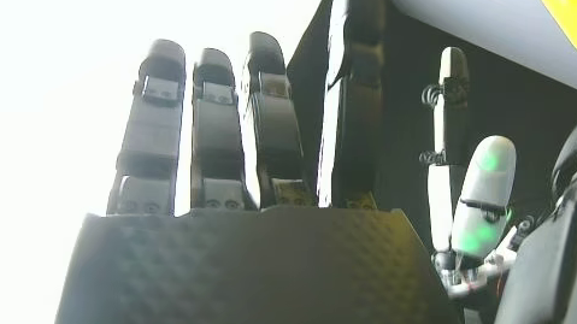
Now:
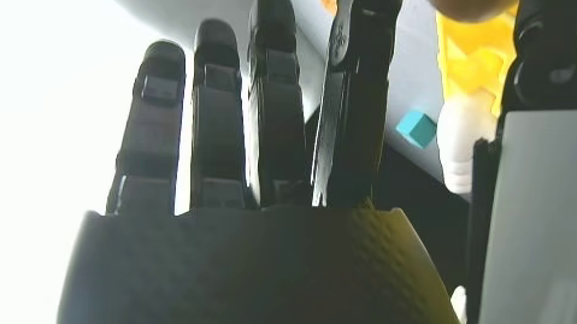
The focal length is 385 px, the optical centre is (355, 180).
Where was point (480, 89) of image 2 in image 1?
out of view
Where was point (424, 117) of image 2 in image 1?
out of view
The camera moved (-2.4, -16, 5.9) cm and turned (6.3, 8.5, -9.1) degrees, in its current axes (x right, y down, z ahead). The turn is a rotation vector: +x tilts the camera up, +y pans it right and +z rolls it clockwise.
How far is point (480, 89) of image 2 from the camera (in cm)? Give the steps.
Same point in image 1: out of view, so can't triangulate
Depth by eye ≈ 20.9 cm
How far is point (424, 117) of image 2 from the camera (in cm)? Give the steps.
Same point in image 1: out of view, so can't triangulate
Depth by eye ≈ 40.0 cm
